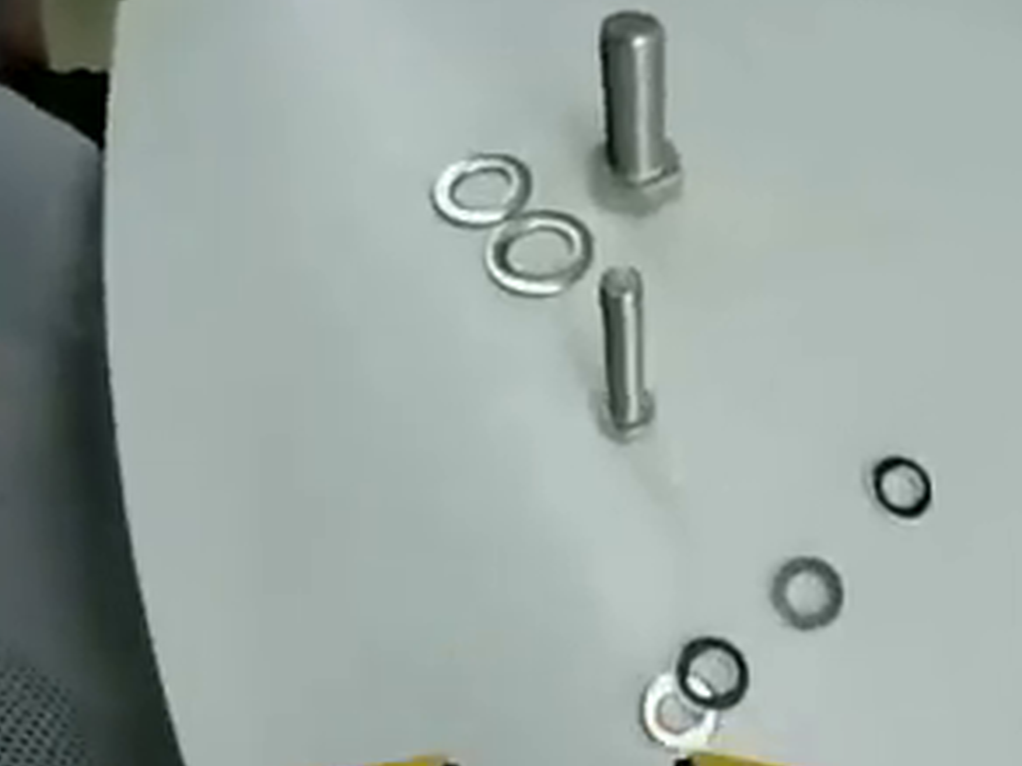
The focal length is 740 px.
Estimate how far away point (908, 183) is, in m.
0.24
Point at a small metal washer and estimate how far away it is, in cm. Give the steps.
Position in the image: (533, 285)
Edges: (488, 253), (593, 253)
Apparent size = 593 - 488 = 105 px
Real size ≈ 3.5 cm
Distance = focal length * real size / apparent size = 740 * 3.5 / 105 = 24.7 cm
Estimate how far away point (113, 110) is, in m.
0.34
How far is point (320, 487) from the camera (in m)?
0.21
